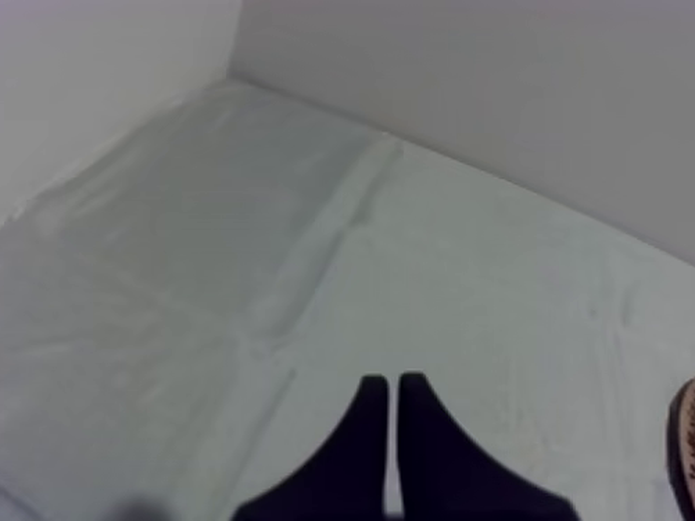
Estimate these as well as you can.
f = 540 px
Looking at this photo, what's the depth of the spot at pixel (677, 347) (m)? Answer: 0.439m
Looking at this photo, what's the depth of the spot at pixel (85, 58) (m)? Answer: 0.422m
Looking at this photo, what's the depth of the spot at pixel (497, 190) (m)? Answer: 0.585m
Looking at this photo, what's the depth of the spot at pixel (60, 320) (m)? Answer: 0.337m
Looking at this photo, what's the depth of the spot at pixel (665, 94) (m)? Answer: 0.496m
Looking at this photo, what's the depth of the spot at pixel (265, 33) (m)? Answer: 0.627m
